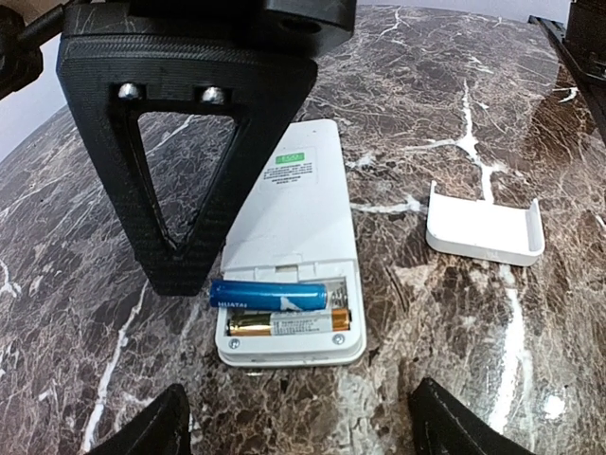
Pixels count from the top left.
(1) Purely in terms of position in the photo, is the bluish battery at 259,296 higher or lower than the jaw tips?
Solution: Higher
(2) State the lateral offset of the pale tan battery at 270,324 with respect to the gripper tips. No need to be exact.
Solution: Left 11 mm
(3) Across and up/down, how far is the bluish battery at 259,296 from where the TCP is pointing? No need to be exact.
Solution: Left 15 mm; up 19 mm
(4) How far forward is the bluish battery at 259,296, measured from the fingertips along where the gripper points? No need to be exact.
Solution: 31 mm
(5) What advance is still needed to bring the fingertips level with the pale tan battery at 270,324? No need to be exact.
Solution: 25 mm
